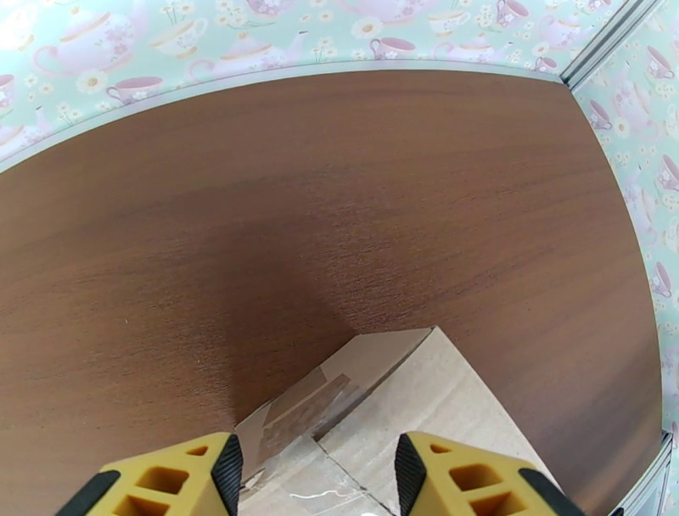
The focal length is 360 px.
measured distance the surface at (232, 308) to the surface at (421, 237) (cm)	18.4
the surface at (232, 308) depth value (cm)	29.2
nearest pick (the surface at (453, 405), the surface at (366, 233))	surface at (453, 405)
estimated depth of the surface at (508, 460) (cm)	6.4
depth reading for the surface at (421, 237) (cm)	33.1
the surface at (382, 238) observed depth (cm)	32.5
